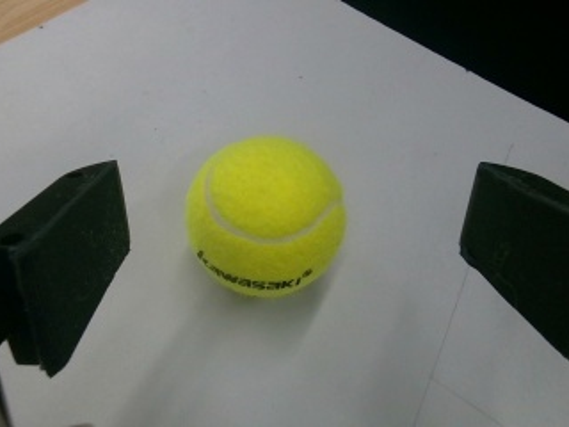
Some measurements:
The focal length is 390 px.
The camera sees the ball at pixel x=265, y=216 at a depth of 13.2 cm.
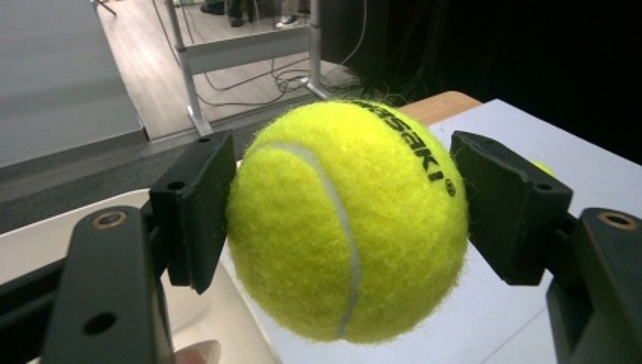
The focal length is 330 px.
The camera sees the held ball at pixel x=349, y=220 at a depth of 7.9 cm.
